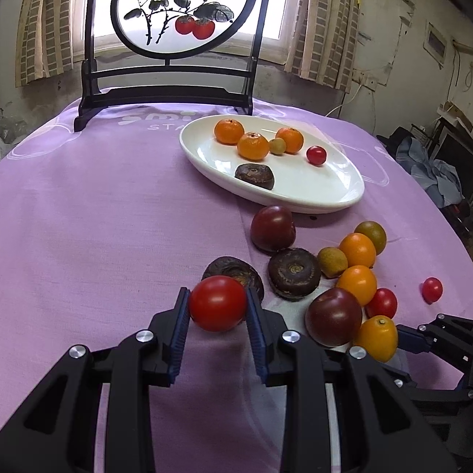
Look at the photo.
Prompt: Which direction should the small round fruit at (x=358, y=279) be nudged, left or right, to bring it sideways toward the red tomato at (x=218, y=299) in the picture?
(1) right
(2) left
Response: 2

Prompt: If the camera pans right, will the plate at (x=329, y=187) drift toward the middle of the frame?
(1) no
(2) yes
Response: 2

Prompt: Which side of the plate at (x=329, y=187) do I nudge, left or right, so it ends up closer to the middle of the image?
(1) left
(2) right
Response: 2

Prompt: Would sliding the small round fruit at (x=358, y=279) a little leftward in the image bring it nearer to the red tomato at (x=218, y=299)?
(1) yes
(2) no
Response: 1

